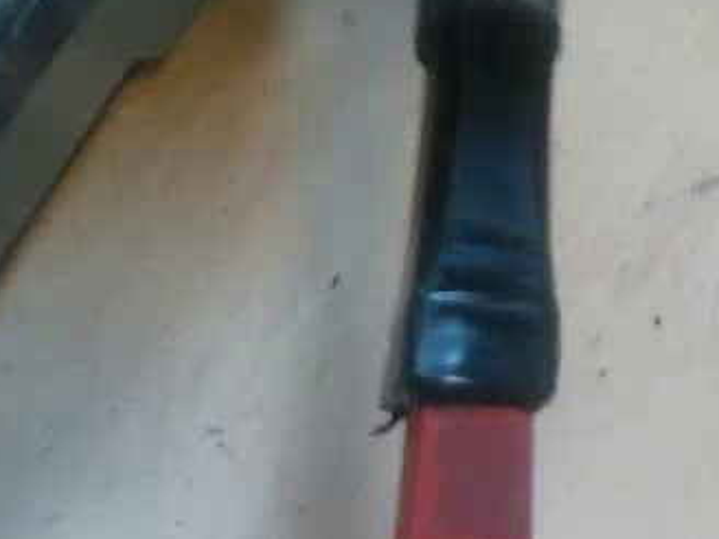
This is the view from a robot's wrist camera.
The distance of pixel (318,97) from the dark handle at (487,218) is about 174 mm.
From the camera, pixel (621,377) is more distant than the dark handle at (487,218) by 135 mm.
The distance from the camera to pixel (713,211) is 373 mm.
